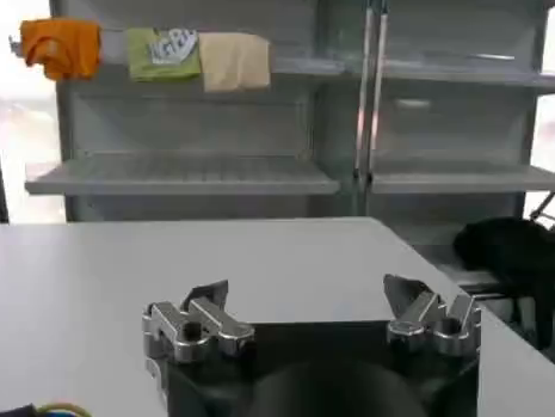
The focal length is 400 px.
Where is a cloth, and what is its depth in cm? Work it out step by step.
Location: (60, 41)
Opposite edges: (21, 51), (98, 46)
Span in the image = √((98 - 21)² + (51 - 46)²) = 77 px
Real span ≈ 18.7 cm
Distance from the camera = focal length · real span / span in the image = 400 · 18.7 / 77 = 97.1 cm
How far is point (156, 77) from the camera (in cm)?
106.4
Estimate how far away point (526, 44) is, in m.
1.671
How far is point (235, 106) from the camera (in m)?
1.497
